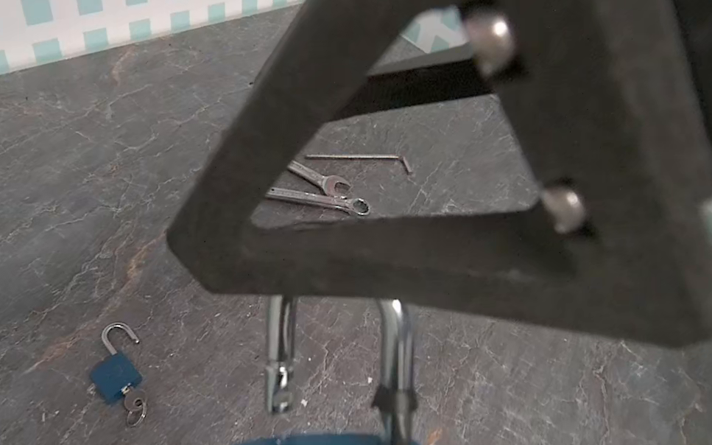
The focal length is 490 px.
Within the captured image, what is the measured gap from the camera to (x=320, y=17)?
54 millimetres

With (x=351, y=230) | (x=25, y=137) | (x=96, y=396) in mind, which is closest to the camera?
(x=351, y=230)

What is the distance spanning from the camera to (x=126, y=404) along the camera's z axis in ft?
1.037

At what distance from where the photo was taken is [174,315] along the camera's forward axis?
14.64 inches

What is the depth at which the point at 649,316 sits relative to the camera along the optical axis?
64 millimetres

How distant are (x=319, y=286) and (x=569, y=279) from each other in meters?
0.038

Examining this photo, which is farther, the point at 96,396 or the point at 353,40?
the point at 96,396

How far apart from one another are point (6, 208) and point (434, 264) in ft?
1.478

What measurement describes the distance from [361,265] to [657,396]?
0.439 metres

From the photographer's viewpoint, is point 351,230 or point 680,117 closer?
point 680,117

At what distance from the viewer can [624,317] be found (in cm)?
6.5

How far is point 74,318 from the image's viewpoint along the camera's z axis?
352 millimetres

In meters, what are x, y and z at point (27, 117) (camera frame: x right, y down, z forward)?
(-0.334, -0.100, 0.472)

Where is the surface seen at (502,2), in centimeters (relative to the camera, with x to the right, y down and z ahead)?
(1.3, -1.9, 4.7)

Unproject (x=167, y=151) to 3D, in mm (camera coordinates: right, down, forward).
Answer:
(-192, -68, 485)

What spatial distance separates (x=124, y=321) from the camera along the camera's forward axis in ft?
1.176

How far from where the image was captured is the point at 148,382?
1.098 ft

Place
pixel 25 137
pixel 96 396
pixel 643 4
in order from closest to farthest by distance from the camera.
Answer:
pixel 643 4, pixel 96 396, pixel 25 137

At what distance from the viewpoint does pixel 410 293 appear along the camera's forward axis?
78mm

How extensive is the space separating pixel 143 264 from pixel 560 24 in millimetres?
402

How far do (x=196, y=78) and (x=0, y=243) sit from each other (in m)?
0.285
